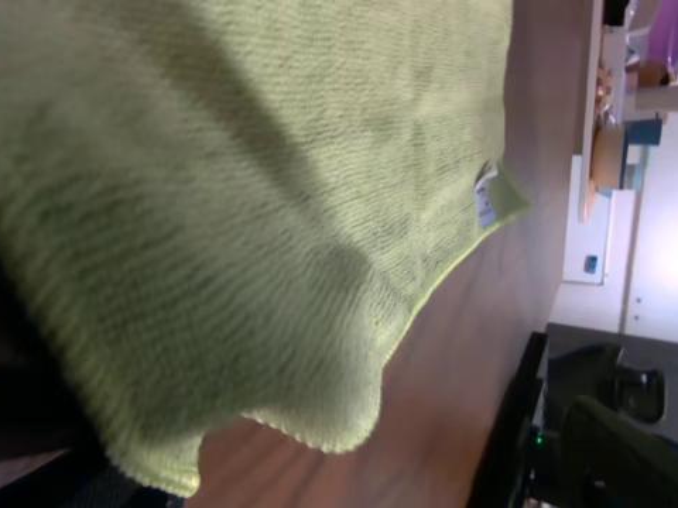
The surface at (410, 148) has a depth from the camera of 0.174 metres.
From the camera's viewpoint, the farther of the surface at (637, 206) and the surface at (194, 306) is the surface at (637, 206).
Behind the surface at (194, 321), at a greater camera distance, sits the surface at (674, 347), by 2.726 metres.
In camera coordinates, the surface at (208, 244) has a depth of 0.083 metres.
Seen from the camera, the surface at (130, 35) lies at a depth of 0.076 metres.
